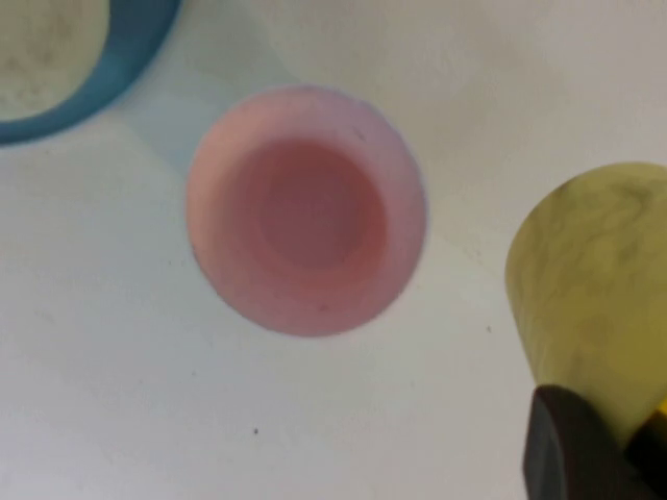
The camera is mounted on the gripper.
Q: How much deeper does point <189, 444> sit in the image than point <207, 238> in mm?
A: 81 millimeters.
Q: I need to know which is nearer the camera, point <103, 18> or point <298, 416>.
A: Point <103, 18>.
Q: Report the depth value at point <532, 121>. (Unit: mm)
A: 284 millimeters.
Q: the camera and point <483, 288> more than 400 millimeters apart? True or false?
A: False.
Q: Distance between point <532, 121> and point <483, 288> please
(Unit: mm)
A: 78 millimeters.
